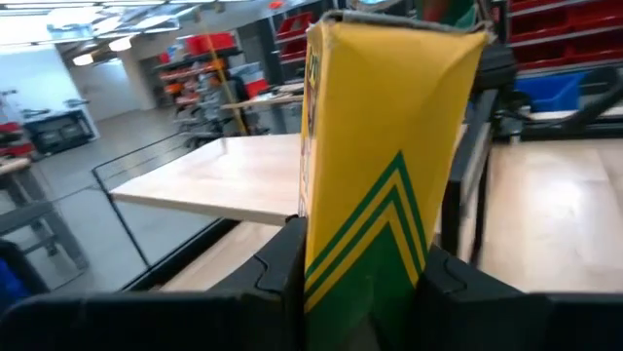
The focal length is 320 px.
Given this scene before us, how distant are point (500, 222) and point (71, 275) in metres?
2.575

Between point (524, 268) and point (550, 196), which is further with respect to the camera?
point (550, 196)

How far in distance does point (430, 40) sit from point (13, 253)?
8.201ft

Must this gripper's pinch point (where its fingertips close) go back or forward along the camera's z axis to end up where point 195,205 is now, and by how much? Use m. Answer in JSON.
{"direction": "forward", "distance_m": 0.187}

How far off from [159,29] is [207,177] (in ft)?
15.716

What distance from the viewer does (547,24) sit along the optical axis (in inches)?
124.05

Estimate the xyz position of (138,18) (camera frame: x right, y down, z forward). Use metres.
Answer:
(-2.324, -2.120, 4.129)

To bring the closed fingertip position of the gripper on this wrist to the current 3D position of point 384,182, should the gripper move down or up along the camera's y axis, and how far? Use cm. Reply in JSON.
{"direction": "up", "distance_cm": 1.8}

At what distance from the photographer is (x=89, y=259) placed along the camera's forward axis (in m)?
2.224

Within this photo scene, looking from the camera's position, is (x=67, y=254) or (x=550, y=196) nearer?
(x=550, y=196)

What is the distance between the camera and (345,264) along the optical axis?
0.069 metres

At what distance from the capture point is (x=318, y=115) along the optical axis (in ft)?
0.203

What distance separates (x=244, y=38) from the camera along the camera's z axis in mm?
4507

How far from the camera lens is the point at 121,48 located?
4.146 metres

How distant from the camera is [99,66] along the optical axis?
4.126 m

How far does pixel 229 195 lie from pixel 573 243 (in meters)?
0.365

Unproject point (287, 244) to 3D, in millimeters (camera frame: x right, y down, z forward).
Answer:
(-7, 17, 82)

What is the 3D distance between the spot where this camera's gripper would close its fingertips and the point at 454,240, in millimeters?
85

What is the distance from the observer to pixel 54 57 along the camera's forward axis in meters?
3.948

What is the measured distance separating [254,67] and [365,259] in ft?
9.442

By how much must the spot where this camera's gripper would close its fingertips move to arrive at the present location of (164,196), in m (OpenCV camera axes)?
(-0.168, 0.000, 0.221)

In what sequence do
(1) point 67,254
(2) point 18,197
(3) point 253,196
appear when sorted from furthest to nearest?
(1) point 67,254 > (2) point 18,197 > (3) point 253,196

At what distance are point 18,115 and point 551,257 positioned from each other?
17.183 feet

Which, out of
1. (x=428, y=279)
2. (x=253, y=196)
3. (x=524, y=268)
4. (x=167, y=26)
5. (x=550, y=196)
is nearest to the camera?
(x=428, y=279)

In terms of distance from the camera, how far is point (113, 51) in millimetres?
4129

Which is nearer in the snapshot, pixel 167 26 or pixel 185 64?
pixel 185 64

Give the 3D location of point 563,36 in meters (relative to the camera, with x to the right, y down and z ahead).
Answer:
(2.493, -1.417, 3.120)
